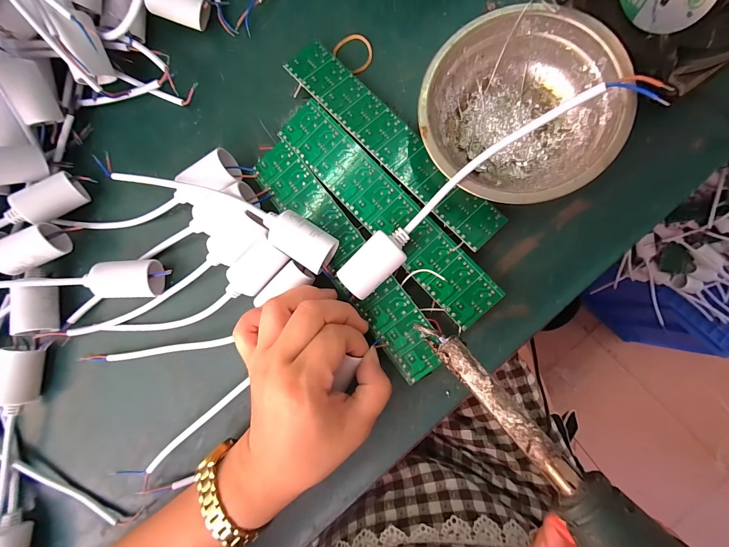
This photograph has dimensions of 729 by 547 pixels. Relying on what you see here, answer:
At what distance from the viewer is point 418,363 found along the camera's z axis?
23.5 centimetres

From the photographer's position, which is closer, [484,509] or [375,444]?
[375,444]

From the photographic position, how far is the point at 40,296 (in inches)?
10.51

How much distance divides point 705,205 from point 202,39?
2.345 feet

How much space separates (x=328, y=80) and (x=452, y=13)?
0.114 metres

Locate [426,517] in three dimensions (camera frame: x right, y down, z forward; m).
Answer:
(0.054, 0.210, 0.283)

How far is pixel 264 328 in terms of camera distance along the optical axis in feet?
0.691

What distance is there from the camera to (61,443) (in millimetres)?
283

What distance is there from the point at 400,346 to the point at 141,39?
340 millimetres

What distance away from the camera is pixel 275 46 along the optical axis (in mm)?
279

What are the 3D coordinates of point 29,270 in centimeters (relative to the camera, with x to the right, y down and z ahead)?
(-27.4, -0.3, 26.8)

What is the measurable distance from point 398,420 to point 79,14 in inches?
15.50

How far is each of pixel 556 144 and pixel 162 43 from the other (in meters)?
0.341

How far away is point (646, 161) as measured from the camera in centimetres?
23.9

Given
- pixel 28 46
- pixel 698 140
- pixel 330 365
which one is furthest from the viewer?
pixel 28 46

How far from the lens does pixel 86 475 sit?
27.4 centimetres

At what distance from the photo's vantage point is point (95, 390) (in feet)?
0.913

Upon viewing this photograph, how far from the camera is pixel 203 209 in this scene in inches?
9.89

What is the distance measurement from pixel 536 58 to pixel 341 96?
14.4cm

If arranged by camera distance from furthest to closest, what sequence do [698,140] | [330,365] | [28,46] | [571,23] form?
[28,46], [698,140], [571,23], [330,365]

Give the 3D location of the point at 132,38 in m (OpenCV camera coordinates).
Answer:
(-0.195, -0.198, 0.276)

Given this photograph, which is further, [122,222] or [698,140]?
[122,222]

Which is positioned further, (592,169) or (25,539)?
(25,539)
